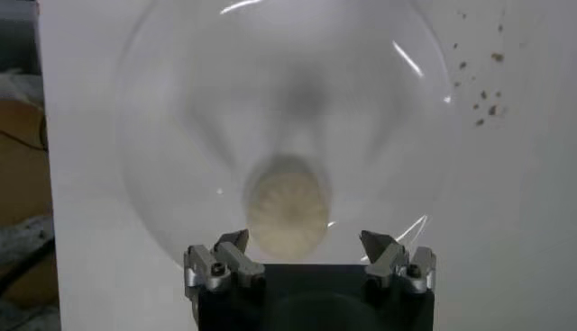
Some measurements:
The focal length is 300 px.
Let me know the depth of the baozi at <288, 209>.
About 296 mm.
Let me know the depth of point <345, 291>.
About 145 mm.
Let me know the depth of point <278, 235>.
About 296 mm.
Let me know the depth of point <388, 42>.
About 286 mm.
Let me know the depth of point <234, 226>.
About 297 mm.
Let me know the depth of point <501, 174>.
About 325 mm.
